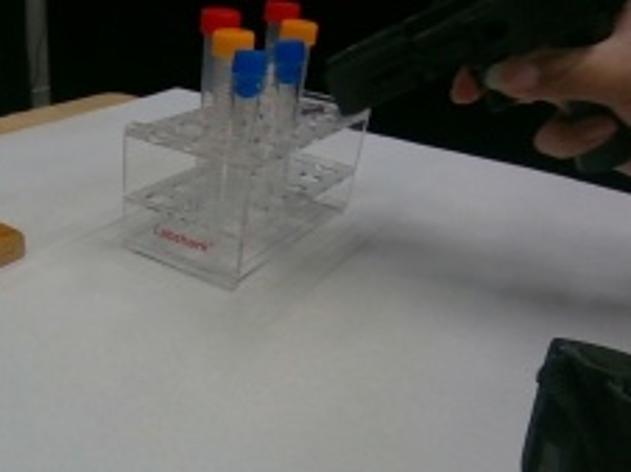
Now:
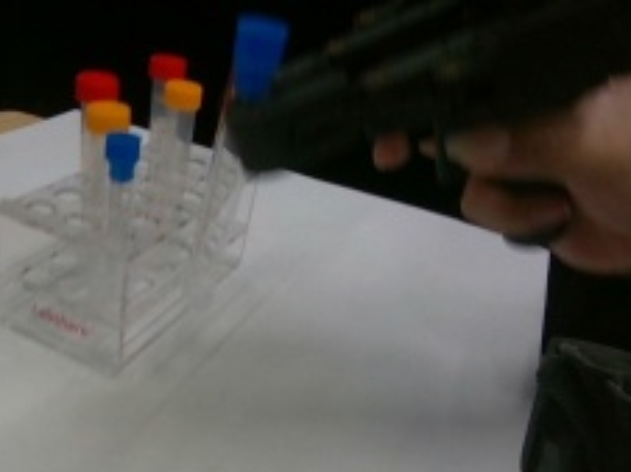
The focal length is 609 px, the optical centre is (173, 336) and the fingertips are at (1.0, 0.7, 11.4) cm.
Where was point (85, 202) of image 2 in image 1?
[206, 130]
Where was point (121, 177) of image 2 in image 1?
[246, 92]
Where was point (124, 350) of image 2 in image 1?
[242, 268]
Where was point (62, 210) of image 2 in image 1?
[187, 135]
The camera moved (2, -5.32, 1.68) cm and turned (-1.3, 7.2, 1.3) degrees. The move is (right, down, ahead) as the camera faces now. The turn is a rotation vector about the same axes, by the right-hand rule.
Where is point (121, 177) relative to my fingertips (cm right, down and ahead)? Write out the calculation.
In image 1: (246, 92)
Lens distortion: small
Corrected for the turn = (246, 92) rotated by (1.3, -7.2, -1.3) degrees = (164, 77)
Parallax in y = 77 - 177 = -100 px
Pixels from centre = 77 - 336 = -259 px
Depth = (focal length · move down - pixels from centre · move ahead) / parallax = (609 · (-5.32) - (-259) · 1.68) / (-100) = (-3239.88 - (-435.12)) / (-100) = -2804.76 / (-100) = 28.0 cm
Right of the camera = (x - centre x) · depth / focal length = (121 - 173) · 28.0 / 609 = -2.4 cm
Down from the camera = (y - centre y) · depth / focal length = (177 - 336) · 28.0 / 609 = -7.3 cm
Offset = (right, down, depth) - fingertips = (-2.4, -7.3, 28.0) - (1.0, 0.7, 11.4) = (-3.4, -8.0, 16.6) cm
Is that point where the fingertips would close? no
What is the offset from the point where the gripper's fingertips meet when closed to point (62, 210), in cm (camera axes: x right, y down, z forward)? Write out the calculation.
In image 1: (187, 135)
Lens distortion: small
Corrected for the turn = (187, 135) rotated by (1.3, -7.2, -1.3) degrees = (105, 119)
Parallax in y = 119 - 210 = -91 px
Pixels from centre = 119 - 336 = -217 px
Depth = (focal length · move down - pixels from centre · move ahead) / parallax = (609 · (-5.32) - (-217) · 1.68) / (-91) = (-3239.88 - (-364.56)) / (-91) = -2875.32 / (-91) = 31.6 cm
Right of the camera = (x - centre x) · depth / focal length = (62 - 173) · 31.6 / 609 = -5.8 cm
Down from the camera = (y - centre y) · depth / focal length = (210 - 336) · 31.6 / 609 = -6.5 cm
Offset = (right, down, depth) - fingertips = (-5.8, -6.5, 31.6) - (1.0, 0.7, 11.4) = (-6.8, -7.2, 20.2) cm
Is that point where the fingertips would close? no
